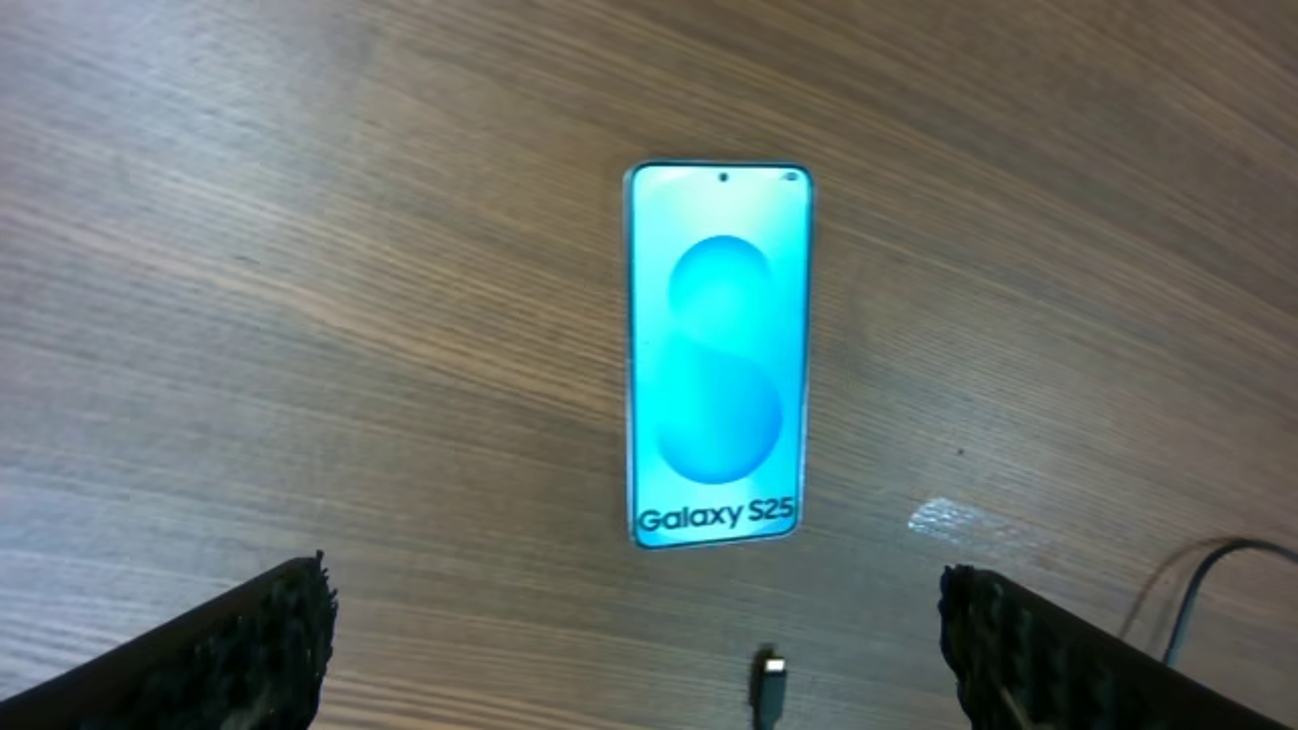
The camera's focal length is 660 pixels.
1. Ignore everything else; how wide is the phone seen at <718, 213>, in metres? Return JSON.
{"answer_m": 0.069}
